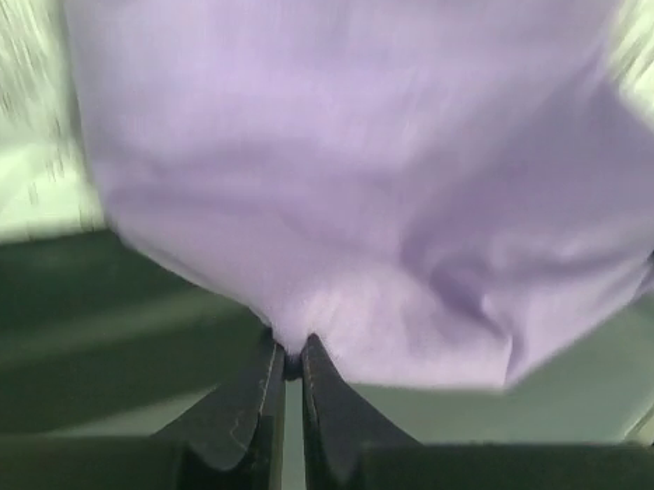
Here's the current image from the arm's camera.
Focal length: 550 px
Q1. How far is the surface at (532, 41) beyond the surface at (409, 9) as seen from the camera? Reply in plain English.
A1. The depth offset of the surface at (532, 41) relative to the surface at (409, 9) is 39 mm.

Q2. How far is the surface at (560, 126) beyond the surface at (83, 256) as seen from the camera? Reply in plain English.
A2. The depth offset of the surface at (560, 126) relative to the surface at (83, 256) is 62 mm.

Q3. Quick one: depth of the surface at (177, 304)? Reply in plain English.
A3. Measured from the camera, the surface at (177, 304) is 261 mm away.

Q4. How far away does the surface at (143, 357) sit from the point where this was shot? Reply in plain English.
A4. In camera coordinates, the surface at (143, 357) has a depth of 271 mm.

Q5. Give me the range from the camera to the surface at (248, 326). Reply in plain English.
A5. Seen from the camera, the surface at (248, 326) lies at a depth of 294 mm.

